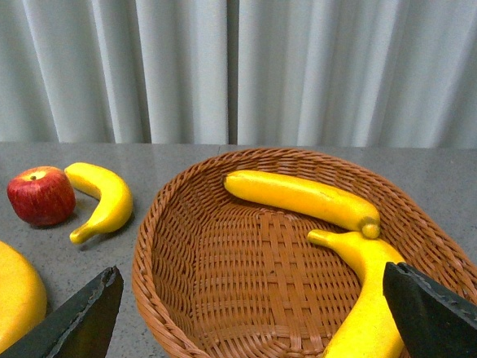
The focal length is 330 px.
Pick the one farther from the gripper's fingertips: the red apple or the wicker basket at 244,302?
the red apple

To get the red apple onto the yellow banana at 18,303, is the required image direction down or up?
down

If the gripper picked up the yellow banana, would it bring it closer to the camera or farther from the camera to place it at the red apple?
farther

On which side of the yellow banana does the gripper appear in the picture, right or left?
right

